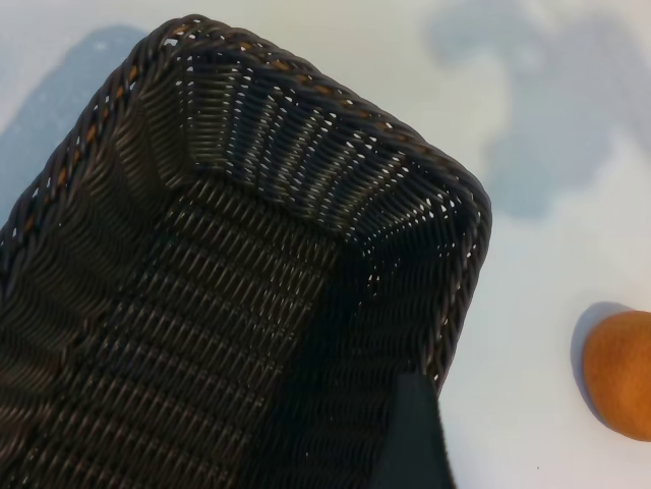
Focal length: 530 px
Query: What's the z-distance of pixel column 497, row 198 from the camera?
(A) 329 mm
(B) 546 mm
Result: A
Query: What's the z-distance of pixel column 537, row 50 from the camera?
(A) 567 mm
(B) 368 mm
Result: B
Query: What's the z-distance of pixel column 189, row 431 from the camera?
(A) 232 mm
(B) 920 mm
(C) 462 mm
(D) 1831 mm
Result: A
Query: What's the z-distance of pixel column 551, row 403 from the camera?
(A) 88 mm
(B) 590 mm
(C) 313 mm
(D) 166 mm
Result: C
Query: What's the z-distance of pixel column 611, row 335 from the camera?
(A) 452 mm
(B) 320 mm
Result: B
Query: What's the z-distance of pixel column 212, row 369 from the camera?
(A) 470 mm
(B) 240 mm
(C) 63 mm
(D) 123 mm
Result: B
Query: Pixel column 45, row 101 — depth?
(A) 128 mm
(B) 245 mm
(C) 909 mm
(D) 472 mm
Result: B
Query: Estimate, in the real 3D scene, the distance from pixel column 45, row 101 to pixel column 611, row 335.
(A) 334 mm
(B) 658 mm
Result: A
